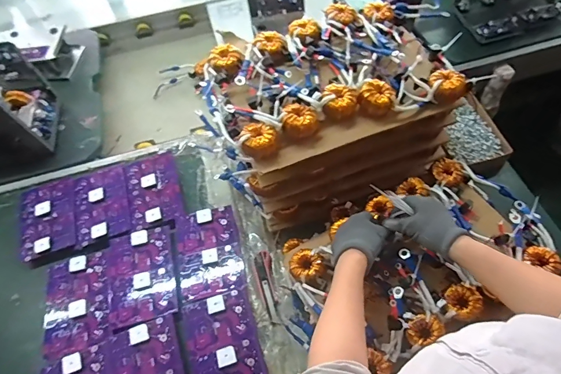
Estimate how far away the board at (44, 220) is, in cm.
84.4
